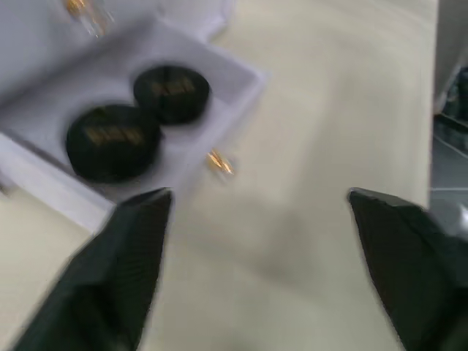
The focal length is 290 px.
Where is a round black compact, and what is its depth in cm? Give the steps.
Pixel: (112, 142)
Endpoints: (66, 144), (159, 144)
Apparent size = 159 - 66 = 93 px
Physical size ~ 4.7 cm
Depth = focal length * physical size / apparent size = 290 * 4.7 / 93 = 14.7 cm
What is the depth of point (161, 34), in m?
0.209
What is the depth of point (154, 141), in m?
0.163
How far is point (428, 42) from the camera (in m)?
0.440
